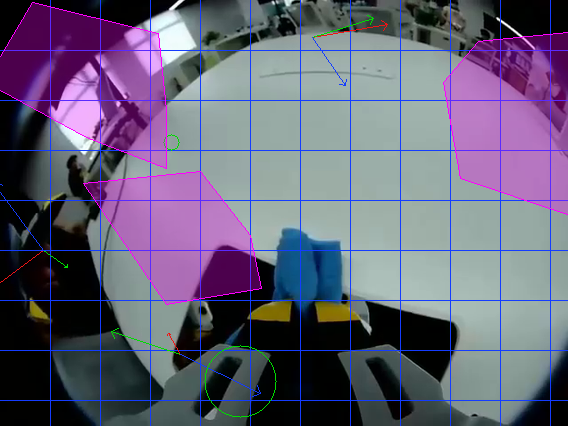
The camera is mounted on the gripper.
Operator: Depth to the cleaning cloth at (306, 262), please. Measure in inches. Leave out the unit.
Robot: 4.3
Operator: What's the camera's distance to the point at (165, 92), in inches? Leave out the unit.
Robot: 114.1
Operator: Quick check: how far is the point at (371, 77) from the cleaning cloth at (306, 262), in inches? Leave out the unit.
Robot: 13.8
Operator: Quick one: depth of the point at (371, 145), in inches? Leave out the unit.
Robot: 7.1
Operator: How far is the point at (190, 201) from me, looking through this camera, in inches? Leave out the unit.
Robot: 8.2
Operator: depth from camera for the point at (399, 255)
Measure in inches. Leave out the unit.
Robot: 5.1
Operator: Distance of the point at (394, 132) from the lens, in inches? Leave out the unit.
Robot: 7.2
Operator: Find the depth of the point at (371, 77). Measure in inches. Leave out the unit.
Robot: 10.0
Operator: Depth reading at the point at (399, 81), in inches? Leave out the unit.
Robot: 9.4
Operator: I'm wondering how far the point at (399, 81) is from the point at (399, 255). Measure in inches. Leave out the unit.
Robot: 12.8
